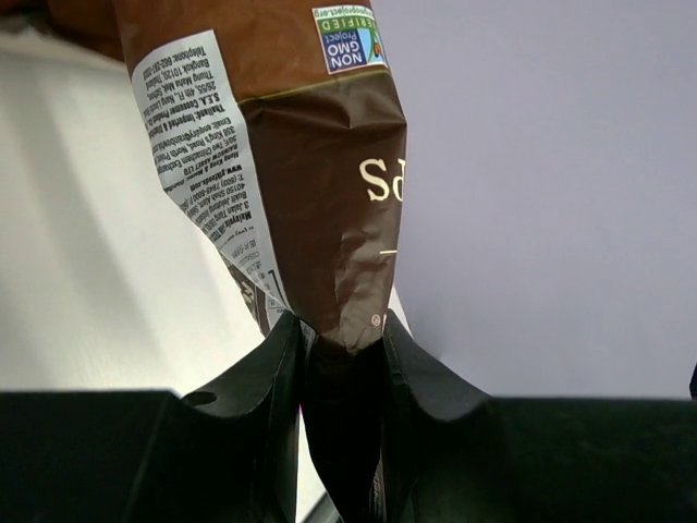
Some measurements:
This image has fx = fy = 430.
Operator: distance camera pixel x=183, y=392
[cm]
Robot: Around 32.4 cm
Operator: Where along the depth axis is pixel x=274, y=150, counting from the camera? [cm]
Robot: Around 11.3 cm
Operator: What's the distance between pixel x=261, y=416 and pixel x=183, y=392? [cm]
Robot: Around 30.0 cm
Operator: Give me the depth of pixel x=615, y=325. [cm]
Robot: Around 65.1 cm
